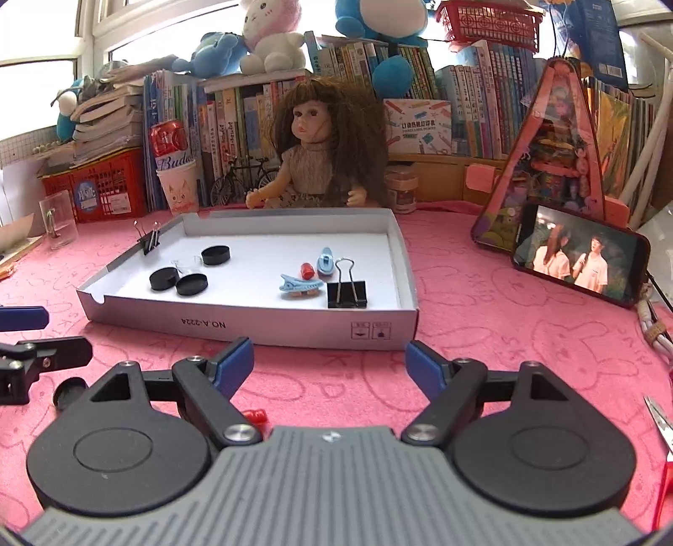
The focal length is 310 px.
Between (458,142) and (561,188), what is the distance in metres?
0.232

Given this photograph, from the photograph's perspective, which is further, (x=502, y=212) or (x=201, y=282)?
(x=502, y=212)

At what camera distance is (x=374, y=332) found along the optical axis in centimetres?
20.3

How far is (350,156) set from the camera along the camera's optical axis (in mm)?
419

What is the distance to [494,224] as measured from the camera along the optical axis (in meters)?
0.342

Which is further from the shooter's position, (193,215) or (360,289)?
(193,215)

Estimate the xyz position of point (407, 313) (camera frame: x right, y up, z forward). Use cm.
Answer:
(4.8, -2.9, 19.5)

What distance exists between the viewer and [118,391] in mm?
70

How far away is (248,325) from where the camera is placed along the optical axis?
21.0 cm

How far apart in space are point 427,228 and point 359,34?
387mm

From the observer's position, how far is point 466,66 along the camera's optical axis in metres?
0.450

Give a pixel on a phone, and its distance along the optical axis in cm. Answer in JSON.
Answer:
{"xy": [583, 256], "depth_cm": 25.6}

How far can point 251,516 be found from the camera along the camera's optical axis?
34 millimetres

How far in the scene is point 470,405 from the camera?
68 millimetres

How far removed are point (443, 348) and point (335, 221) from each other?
0.239 metres

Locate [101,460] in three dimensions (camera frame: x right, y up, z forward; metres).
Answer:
(-0.042, -0.035, 0.037)

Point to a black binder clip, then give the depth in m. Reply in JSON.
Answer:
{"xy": [347, 292], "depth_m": 0.262}

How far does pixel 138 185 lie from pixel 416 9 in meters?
0.671
